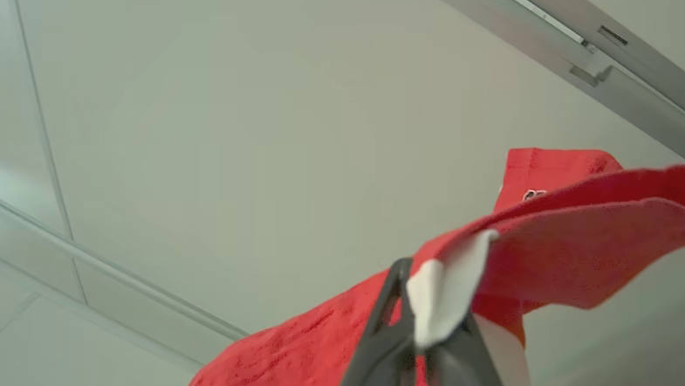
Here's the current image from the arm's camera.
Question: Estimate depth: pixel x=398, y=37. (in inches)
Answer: 19.6 inches

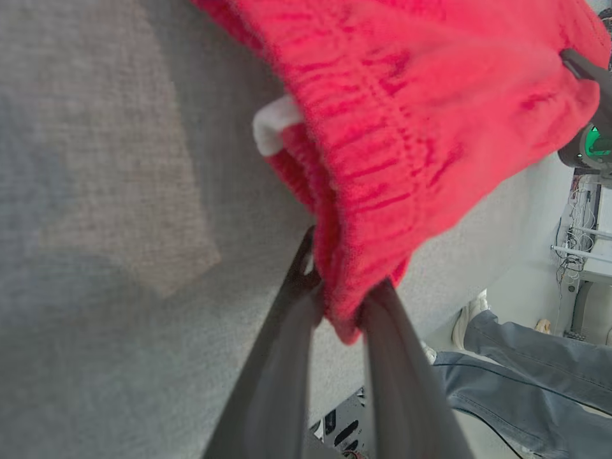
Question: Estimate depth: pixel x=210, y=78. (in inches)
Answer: 3.2 inches

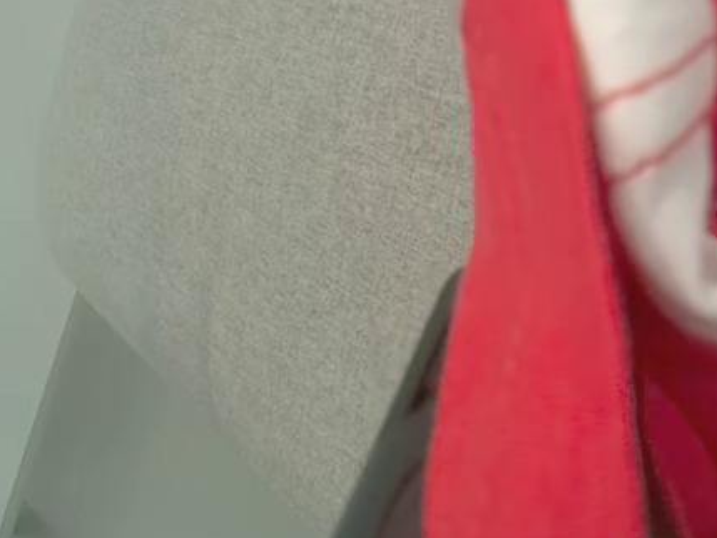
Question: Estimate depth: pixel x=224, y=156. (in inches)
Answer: 13.0 inches

